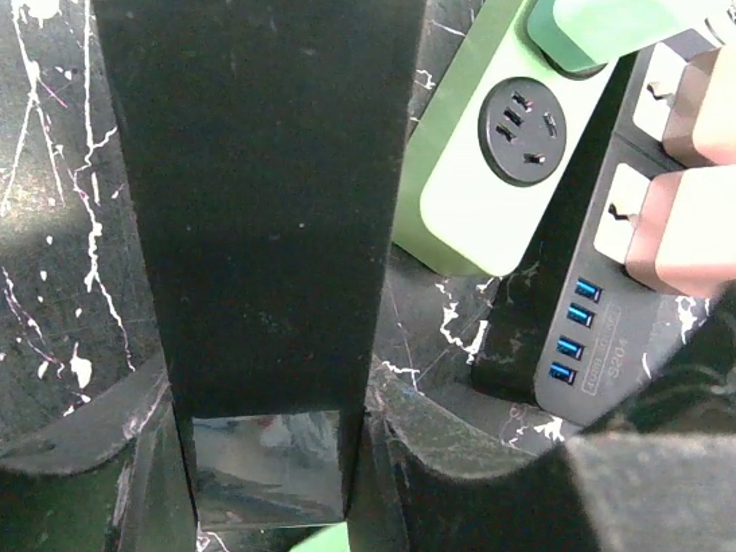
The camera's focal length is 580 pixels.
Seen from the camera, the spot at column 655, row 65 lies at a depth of 23.2cm.
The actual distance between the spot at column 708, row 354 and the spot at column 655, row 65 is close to 12.4cm.
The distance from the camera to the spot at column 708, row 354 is 15.9cm.
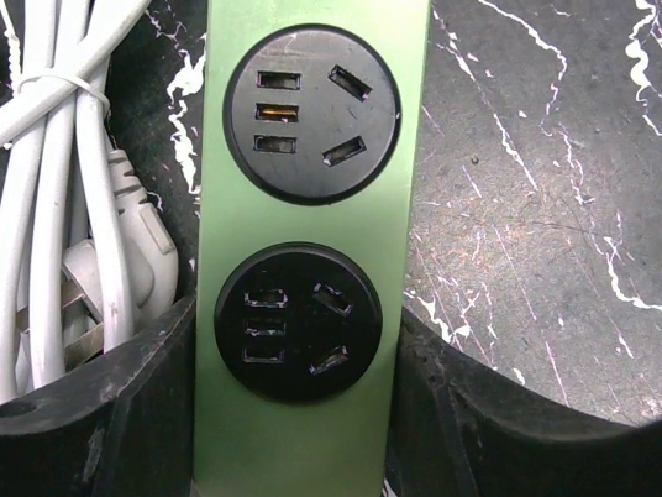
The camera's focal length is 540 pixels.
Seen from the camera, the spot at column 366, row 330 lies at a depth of 11.5cm.
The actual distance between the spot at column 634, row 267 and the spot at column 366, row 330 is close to 8.7cm.
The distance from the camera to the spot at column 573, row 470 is 4.9cm.
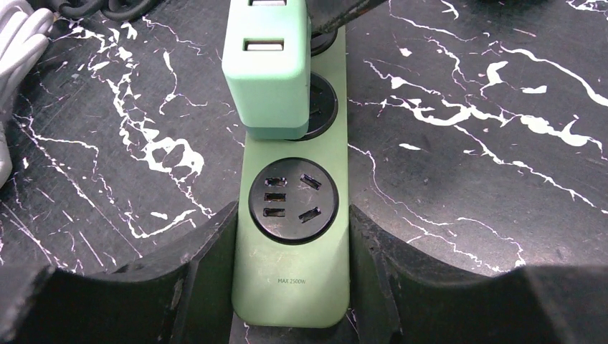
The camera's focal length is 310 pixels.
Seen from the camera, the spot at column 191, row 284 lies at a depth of 8.1cm.
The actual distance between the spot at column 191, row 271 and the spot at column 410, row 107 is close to 13.6cm.
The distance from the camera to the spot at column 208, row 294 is 9.6cm.
